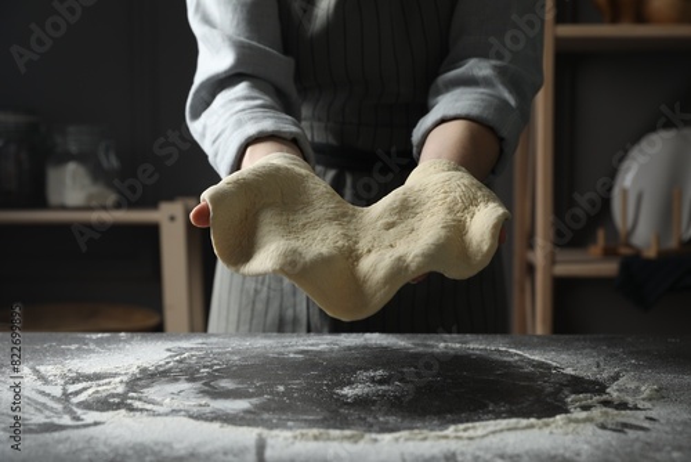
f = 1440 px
Of the glass jar at (82, 168) and the striped apron, nearest the camera position is the striped apron.
From the viewpoint of this photo, the pizza dough at (351, 234) is 1.6 m away.
Looking through the camera, the spot at pixel (688, 80) is about 3.0 m away.
The spot at pixel (80, 80) has a depth from the camera of 3.1 m.
Measured from the camera, the farther of the spot at pixel (523, 246) and the spot at pixel (242, 385) is the spot at pixel (523, 246).
The segment joining the spot at pixel (523, 246) and the striped apron at (400, 311) has a length of 1.1 m.
